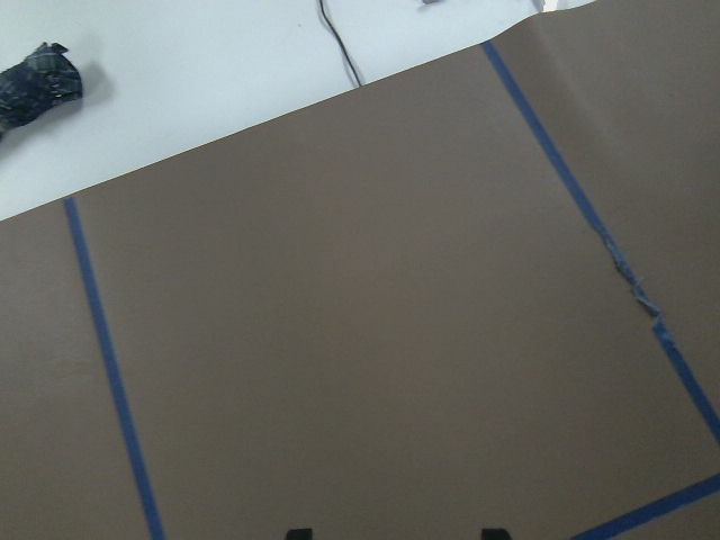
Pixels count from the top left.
The point at [487, 369] — depth? (in cm) Return JSON. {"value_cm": 39.3}
Estimate how far the point at [432, 173] lies from the point at [181, 336] in the physical scene. (in cm) Return JSON. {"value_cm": 24.5}
What's the range from the camera to the point at [432, 173]? (in cm) Return JSON. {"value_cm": 44.2}
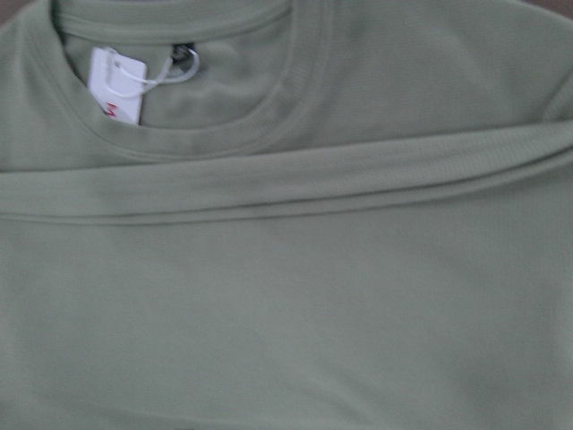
The point at [75, 296] — depth? (in cm) Return JSON. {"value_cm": 33.7}
Estimate how far the point at [246, 317] lies from the point at [250, 219] in the physical scene. (in cm) Return JSON. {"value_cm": 7.4}
What's the range from the camera to the point at [250, 219]? (in cm) Return JSON. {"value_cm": 28.9}
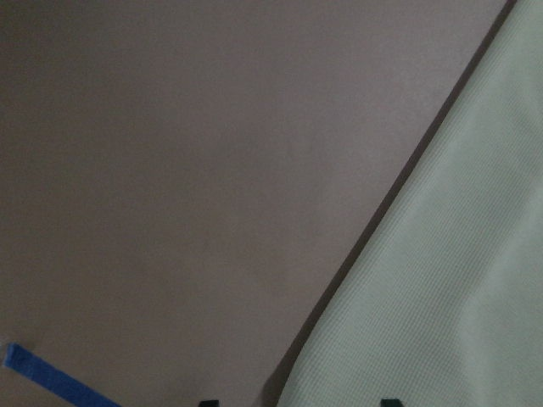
The point at [227, 239] — depth? (in cm) Return JSON. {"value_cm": 20.5}
Estimate how far the point at [13, 85] lies from the point at [204, 29] in the physical scene. (in cm) Return JSON. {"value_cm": 9.2}
What's the range from the camera to the point at [13, 85]? (in cm) Return JSON. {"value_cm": 17.6}
